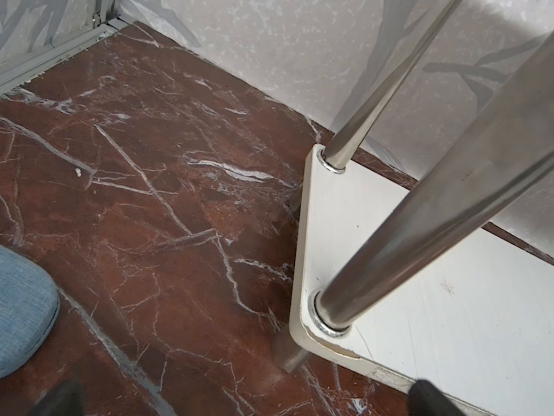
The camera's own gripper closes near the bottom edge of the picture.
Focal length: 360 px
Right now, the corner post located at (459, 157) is 12.4 centimetres from the gripper tips.
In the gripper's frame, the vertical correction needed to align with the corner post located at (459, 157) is 3.5 centimetres up.
